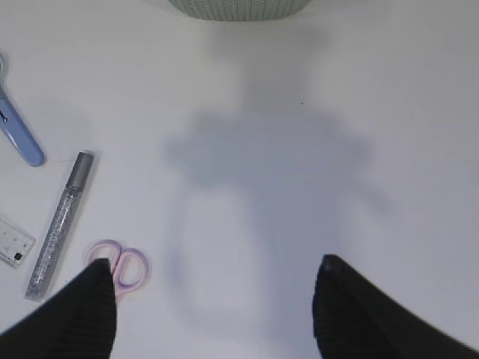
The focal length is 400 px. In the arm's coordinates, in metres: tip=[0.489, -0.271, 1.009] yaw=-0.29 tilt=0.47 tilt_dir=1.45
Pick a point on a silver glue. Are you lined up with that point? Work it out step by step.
Silver glue: at (61, 223)
Spot straight below the gripper: (230, 223)
Offset right in the picture ≈ -0.142 m
Offset up in the picture ≈ 0.001 m
Picture right, in the arm's axes = (cos(yaw), sin(yaw)) = (cos(-0.29), sin(-0.29)) = (0.958, -0.286)
Picture up, in the arm's axes = (-sin(yaw), cos(yaw)) = (0.286, 0.958)
Move = offset right × picture right + offset up × picture up = -0.142 × (0.958, -0.286) + 0.001 × (0.286, 0.958) = (-0.136, 0.042) m
Goal = tip + move = (0.489, -0.271) + (-0.136, 0.042) = (0.353, -0.229) m
Distance to move = √((-0.136)² + 0.042²) = 0.142 m
Lined up (within 0.02 m)? 0.142 ≥ 0.02, so no
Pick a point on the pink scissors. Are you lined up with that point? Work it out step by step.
Pink scissors: at (123, 266)
Spot straight below the gripper: (230, 223)
Offset right in the picture ≈ -0.092 m
Offset up in the picture ≈ -0.036 m
Picture right, in the arm's axes = (cos(yaw), sin(yaw)) = (cos(-0.29), sin(-0.29)) = (0.958, -0.286)
Picture up, in the arm's axes = (-sin(yaw), cos(yaw)) = (0.286, 0.958)
Move = offset right × picture right + offset up × picture up = -0.092 × (0.958, -0.286) + (-0.036) × (0.286, 0.958) = (-0.098, -0.008) m
Goal = tip + move = (0.489, -0.271) + (-0.098, -0.008) = (0.391, -0.279) m
Distance to move = √((-0.098)² + (-0.008)²) = 0.098 m
Lined up (within 0.02 m)? 0.098 ≥ 0.02, so no
